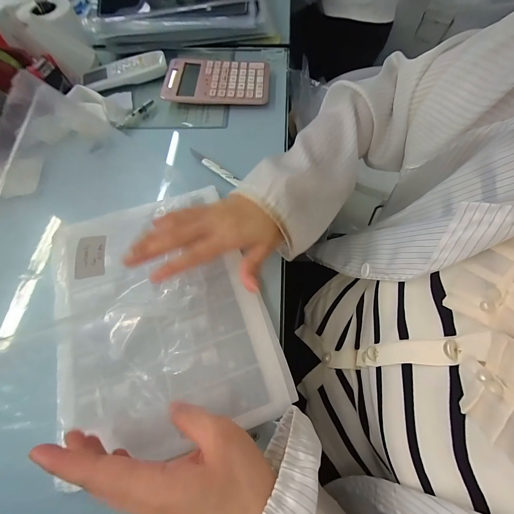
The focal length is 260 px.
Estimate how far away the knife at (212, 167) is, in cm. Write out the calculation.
Opposite edges: (190, 150), (238, 184)
Real size across the line of sight ≈ 8.6 cm
Size in pixels = √((238 − 190)² + (184 − 150)²) = 59 px
Depth = focal length × real size / size in pixels = 260 × 8.6 / 59 = 37.9 cm
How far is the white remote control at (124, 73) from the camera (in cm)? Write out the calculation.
Opposite edges: (82, 83), (166, 62)
Real size across the line of sight ≈ 15.5 cm
Size in pixels = √((166 − 82)² + (83 − 62)²) = 87 px
Depth = focal length × real size / size in pixels = 260 × 15.5 / 87 = 46.3 cm
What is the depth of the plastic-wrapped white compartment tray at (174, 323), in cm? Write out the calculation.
Opposite edges: (174, 196), (174, 457)
Real size across the line of sight ≈ 28.8 cm
Size in pixels = 457 − 196 = 261 px
Depth = focal length × real size / size in pixels = 260 × 28.8 / 261 = 28.7 cm
